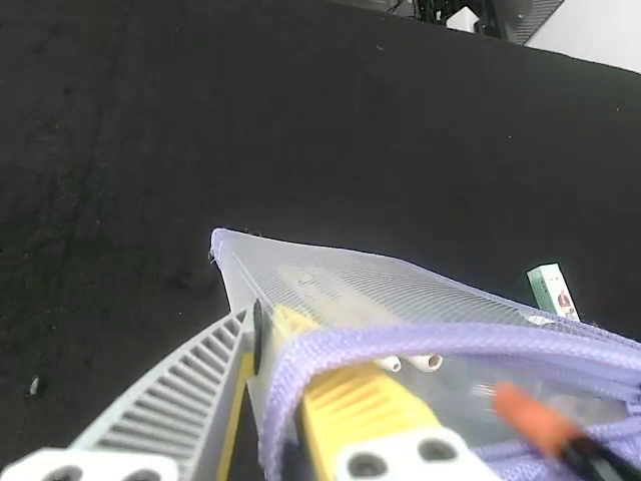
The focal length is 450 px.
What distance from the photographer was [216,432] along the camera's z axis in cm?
8.8

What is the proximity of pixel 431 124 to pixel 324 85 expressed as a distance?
8.9cm

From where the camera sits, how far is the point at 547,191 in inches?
14.20

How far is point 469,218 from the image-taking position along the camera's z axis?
338 mm

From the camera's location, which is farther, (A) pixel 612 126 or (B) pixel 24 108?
(A) pixel 612 126

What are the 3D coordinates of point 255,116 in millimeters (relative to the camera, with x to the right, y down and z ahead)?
(-38, -86, 330)

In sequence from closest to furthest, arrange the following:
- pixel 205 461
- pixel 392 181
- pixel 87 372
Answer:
pixel 205 461 → pixel 87 372 → pixel 392 181

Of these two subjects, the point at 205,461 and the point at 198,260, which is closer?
the point at 205,461

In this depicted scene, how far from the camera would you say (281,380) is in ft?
0.327

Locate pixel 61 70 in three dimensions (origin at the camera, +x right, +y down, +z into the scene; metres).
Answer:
(-0.170, -0.113, 0.315)

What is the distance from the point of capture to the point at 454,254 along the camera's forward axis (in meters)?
0.326

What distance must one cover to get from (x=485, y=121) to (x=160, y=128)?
0.251 m

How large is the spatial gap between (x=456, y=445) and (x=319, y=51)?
0.333 m

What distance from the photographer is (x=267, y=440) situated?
103 mm

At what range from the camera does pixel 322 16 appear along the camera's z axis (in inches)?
14.36

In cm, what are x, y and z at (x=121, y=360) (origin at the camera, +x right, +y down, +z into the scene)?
(-10.6, 7.1, 26.1)

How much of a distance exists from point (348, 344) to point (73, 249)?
9.12 inches

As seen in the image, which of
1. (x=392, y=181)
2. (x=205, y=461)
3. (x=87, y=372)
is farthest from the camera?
(x=392, y=181)

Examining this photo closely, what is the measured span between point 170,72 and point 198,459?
30.7cm

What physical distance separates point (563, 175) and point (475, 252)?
0.111 metres

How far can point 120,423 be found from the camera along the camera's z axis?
8.1 centimetres

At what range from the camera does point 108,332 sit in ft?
0.869
